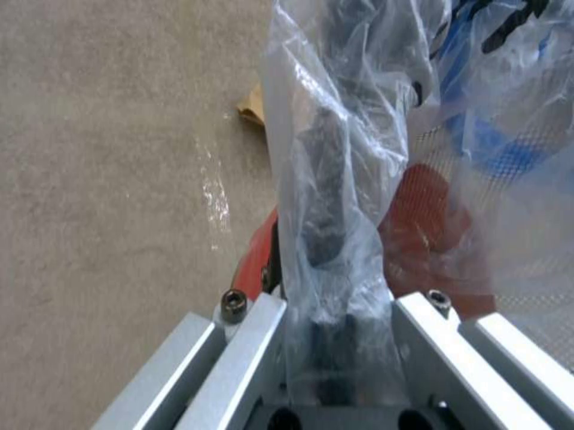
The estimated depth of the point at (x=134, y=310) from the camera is 419 millimetres.
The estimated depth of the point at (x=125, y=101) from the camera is 540 millimetres.
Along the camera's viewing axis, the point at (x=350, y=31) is 100 millimetres out.
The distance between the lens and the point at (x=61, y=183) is 440 millimetres.
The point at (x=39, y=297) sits 380 millimetres from the camera.
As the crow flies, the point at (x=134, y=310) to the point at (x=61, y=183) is 187 millimetres.
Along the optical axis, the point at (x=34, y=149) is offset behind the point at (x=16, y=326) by 82 millimetres.
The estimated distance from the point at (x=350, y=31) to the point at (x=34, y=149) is 532 millimetres.
